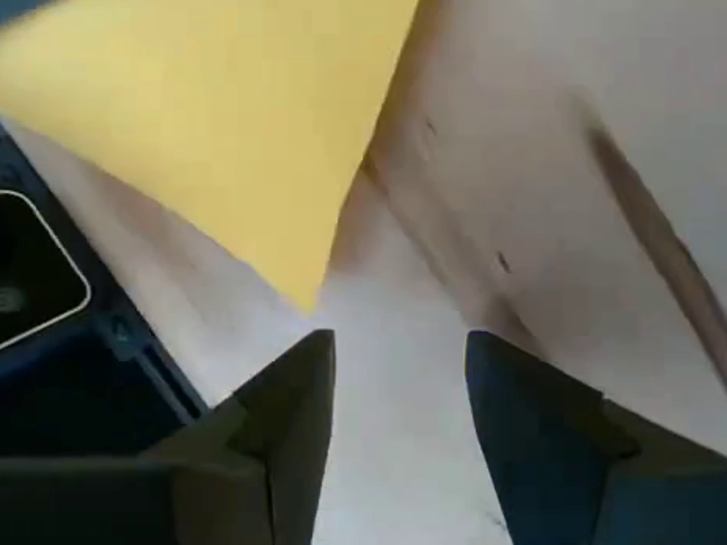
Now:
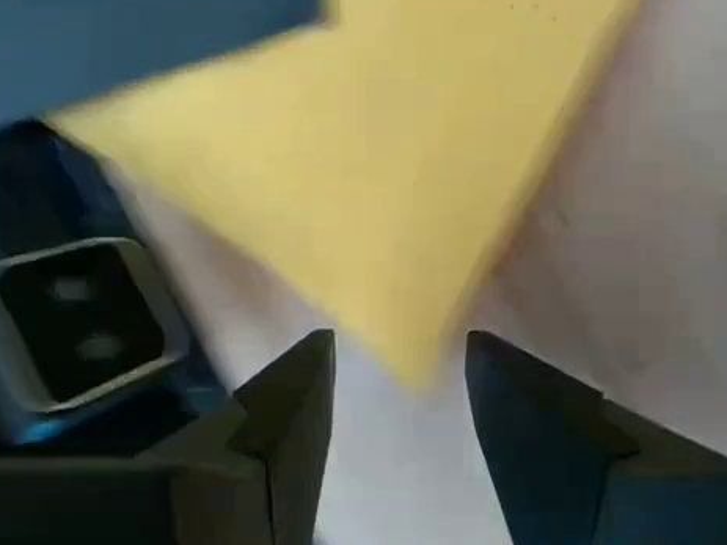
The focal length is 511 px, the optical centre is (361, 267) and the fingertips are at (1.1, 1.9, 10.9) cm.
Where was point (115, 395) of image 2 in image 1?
[32, 343]
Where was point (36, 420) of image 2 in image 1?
out of view
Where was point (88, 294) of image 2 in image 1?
out of view
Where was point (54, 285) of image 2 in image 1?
out of view
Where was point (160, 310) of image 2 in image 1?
[78, 261]
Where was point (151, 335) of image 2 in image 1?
[66, 285]
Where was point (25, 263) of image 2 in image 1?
out of view
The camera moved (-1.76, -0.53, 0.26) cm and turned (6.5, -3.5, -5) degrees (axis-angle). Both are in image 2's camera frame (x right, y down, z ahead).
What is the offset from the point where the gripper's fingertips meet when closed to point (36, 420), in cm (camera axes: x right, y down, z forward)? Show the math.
In image 1: out of view, so can't triangulate
Depth by eye ≈ 12.8 cm
Right of the camera = (x − centre x) × depth / focal length = (36 − 361) × 12.8 / 511 = -8.1 cm
Down from the camera = (y − centre y) × depth / focal length = (420 − 267) × 12.8 / 511 = 3.8 cm
From the fingertips = (right, down, depth) − fingertips = (-8.1, 3.8, 12.8) − (1.1, 1.9, 10.9) = (-9.2, 1.9, 1.9) cm
If I closed now, would that point be between the fingertips? no
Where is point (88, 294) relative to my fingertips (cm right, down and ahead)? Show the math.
In image 1: out of view, so can't triangulate
Depth by eye ≈ 14.7 cm
Right of the camera = (x − centre x) × depth / focal length = (88 − 361) × 14.7 / 511 = -7.9 cm
Down from the camera = (y − centre y) × depth / focal length = (294 − 267) × 14.7 / 511 = 0.8 cm
From the fingertips = (right, down, depth) − fingertips = (-7.9, 0.8, 14.7) − (1.1, 1.9, 10.9) = (-9.0, -1.1, 3.8) cm
If I closed now, would that point be between the fingertips? no
